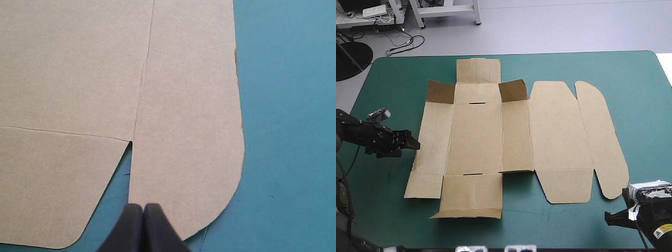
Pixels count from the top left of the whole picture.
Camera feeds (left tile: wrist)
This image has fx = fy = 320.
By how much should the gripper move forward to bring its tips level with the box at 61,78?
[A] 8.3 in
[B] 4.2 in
A

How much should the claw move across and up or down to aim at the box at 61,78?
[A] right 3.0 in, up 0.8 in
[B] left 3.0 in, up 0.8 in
B

